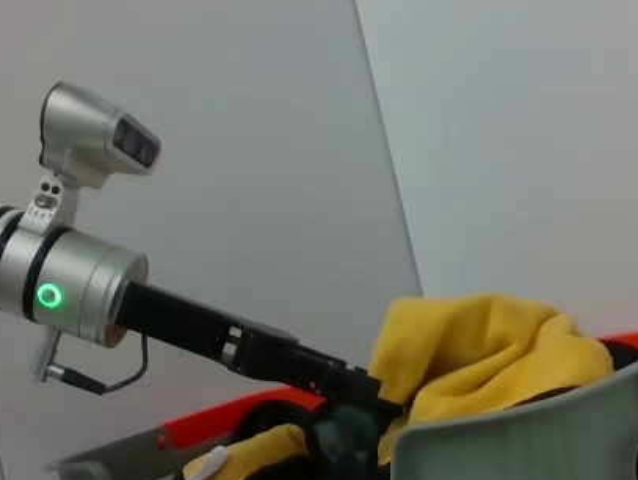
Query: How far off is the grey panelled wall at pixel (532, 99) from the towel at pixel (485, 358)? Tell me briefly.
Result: approx 10in
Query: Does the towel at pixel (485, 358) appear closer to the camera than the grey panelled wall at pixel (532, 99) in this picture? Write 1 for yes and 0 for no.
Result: 1
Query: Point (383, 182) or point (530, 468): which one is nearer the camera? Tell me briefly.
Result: Point (530, 468) is the nearer one.
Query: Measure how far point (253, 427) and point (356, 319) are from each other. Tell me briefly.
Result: I'd say 6in.
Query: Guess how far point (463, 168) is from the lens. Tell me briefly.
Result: It's about 31in away.
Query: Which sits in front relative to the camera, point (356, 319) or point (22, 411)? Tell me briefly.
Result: Point (22, 411) is closer to the camera.
